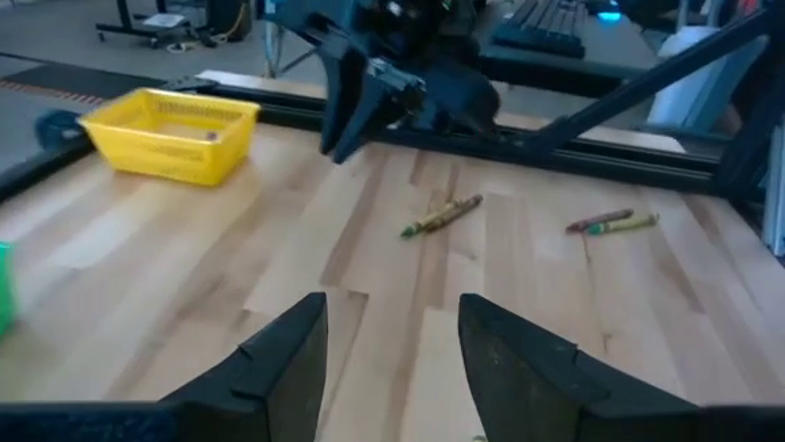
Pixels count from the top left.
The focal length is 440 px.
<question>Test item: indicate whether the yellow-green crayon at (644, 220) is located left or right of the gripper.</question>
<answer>right</answer>
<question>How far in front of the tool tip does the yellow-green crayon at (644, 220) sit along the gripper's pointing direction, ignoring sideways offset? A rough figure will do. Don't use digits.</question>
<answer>thirty-three centimetres</answer>
